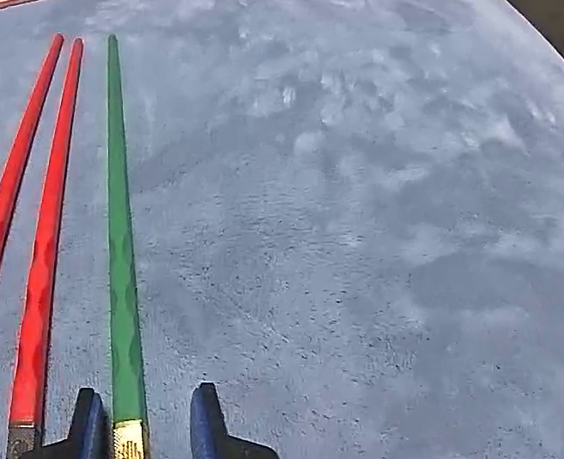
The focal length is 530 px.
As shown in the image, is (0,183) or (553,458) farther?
(0,183)

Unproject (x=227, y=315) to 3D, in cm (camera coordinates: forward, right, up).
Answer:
(14.0, -1.4, -2.3)

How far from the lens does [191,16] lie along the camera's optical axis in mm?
271

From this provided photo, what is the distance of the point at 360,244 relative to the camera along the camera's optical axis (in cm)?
16.3

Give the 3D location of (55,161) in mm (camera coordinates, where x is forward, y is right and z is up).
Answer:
(175, -79, 25)

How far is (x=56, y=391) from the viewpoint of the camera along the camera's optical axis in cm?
11.9

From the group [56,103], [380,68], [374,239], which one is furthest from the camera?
[380,68]

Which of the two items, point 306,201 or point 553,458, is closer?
point 553,458

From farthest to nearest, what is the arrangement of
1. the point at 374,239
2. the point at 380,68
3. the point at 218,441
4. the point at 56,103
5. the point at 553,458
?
the point at 380,68
the point at 56,103
the point at 374,239
the point at 553,458
the point at 218,441

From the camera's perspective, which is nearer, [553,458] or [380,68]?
[553,458]

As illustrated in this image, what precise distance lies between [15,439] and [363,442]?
3.23 inches

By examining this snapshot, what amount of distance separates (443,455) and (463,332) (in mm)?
38

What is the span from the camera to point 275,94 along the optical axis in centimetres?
21.7

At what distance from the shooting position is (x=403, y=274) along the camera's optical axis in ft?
0.512

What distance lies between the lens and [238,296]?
14.5cm

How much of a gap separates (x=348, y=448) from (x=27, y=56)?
0.231m

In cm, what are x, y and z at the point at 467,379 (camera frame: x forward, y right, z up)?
(13.4, 5.1, -3.8)

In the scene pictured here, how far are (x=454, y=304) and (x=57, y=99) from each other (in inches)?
6.87

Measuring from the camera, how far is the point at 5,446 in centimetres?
10.6

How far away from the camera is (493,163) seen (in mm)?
201

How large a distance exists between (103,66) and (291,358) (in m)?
0.166

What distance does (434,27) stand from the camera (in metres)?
0.288

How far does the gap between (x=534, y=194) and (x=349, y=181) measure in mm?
76
